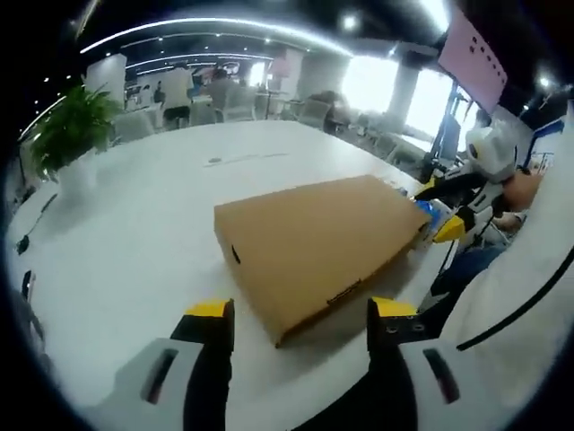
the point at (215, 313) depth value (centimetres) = 8.2
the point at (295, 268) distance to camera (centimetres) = 15.9
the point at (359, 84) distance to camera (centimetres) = 353.4
